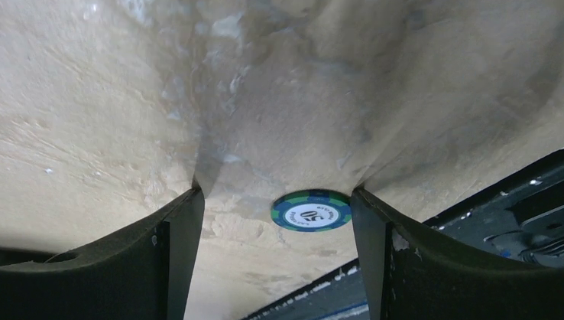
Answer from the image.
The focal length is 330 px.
Query: please estimate depth for the spot at pixel (332, 235)
Result: Approx. 7.5 inches
Query: please estimate depth for the spot at pixel (259, 230)
Result: Approx. 7.3 inches
Query: I'd like the distance from the camera to the spot at pixel (63, 182).
Result: Approx. 5.7 inches
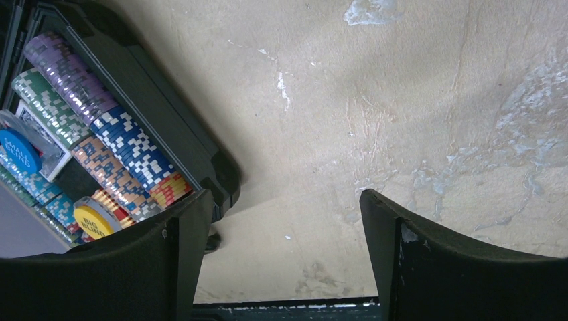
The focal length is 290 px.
Query: please estimate depth for the spot at pixel (247, 187)
Result: Approx. 11.6 inches
Query: please estimate depth for the spot at pixel (238, 292)
Result: Approx. 16.5 inches
Query: I'd like the distance from the camera to the spot at pixel (308, 298).
Result: Approx. 14.1 inches
